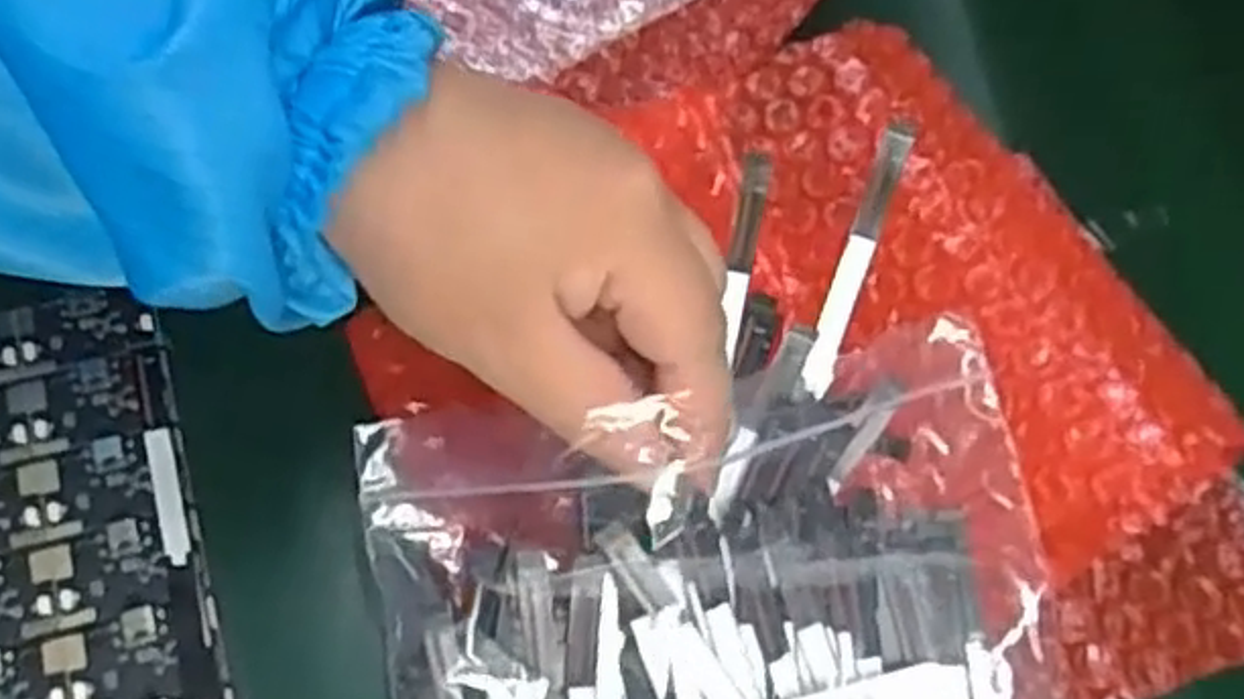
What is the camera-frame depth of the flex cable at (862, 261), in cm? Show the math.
Opposite edges: (902, 123), (810, 395)
True size across the view ≈ 6.7 cm
Size in the image = √((902 − 810)² + (395 − 123)²) = 287 px
Focal length ≈ 1200 px
Distance from the camera = focal length × true size ÷ size in the image = 1200 × 6.7 ÷ 287 = 28.0 cm
